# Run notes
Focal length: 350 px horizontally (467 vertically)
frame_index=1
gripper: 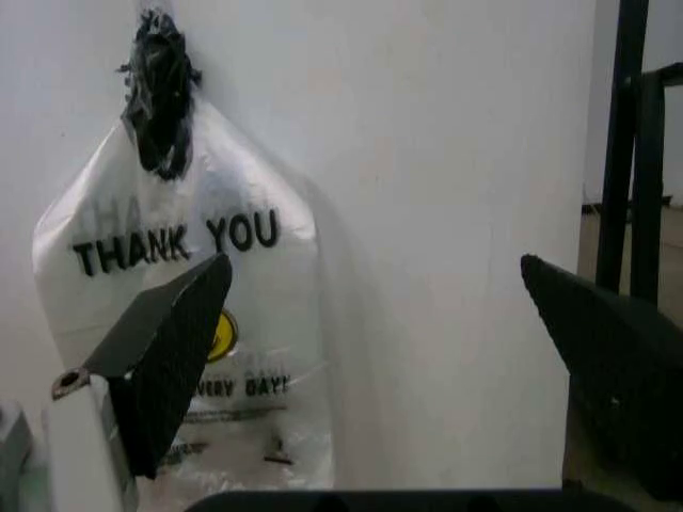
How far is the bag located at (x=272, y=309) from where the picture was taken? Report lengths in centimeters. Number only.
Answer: 39.2
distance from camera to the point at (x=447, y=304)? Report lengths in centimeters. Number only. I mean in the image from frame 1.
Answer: 45.2
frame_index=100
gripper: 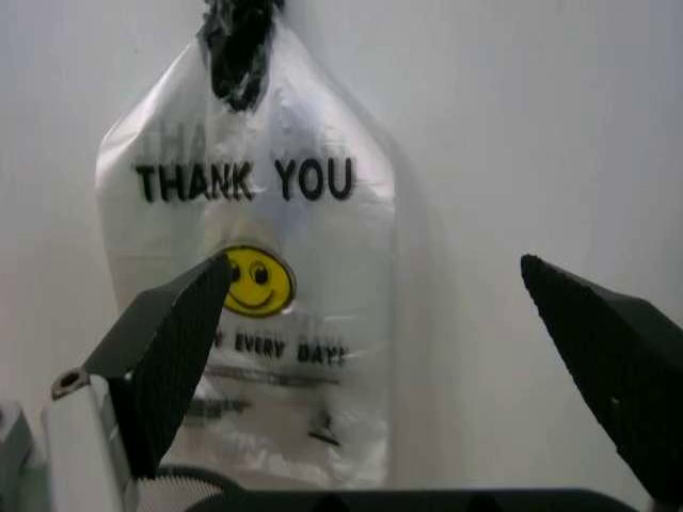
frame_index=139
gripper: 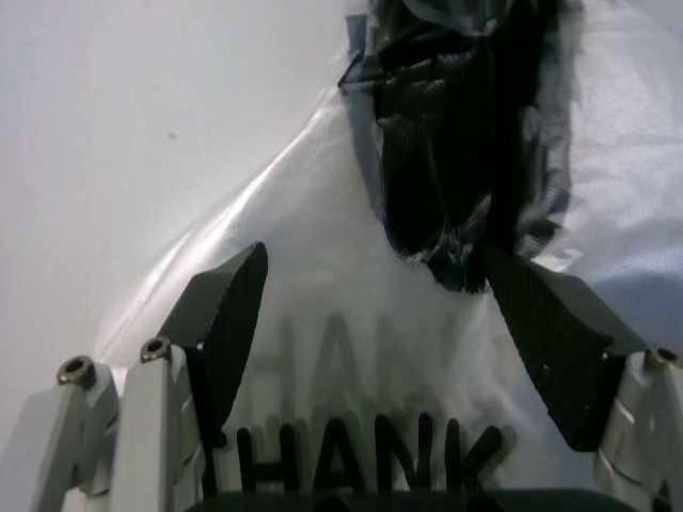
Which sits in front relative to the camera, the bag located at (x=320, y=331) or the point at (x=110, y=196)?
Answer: bag located at (x=320, y=331)
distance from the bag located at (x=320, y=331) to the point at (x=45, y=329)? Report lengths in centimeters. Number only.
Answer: 18.4
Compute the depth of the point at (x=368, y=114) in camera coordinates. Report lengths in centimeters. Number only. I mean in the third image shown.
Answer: 12.0
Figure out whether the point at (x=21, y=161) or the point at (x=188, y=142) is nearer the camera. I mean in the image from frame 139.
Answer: point at (x=188, y=142)
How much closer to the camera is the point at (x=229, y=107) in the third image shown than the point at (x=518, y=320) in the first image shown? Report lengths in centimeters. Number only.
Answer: 29.8
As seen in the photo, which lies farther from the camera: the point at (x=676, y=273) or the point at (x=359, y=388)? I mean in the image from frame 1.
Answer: point at (x=676, y=273)
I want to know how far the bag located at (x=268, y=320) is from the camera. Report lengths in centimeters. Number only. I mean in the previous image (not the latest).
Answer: 37.9
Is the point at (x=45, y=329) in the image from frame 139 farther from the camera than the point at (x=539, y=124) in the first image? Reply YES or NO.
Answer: NO
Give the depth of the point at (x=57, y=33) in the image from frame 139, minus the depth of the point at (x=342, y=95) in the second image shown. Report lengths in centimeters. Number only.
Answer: -18.6
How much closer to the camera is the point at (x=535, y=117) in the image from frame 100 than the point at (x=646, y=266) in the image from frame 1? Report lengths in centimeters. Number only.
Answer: 37.0
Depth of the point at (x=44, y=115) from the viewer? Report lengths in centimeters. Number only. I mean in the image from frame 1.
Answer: 39.9
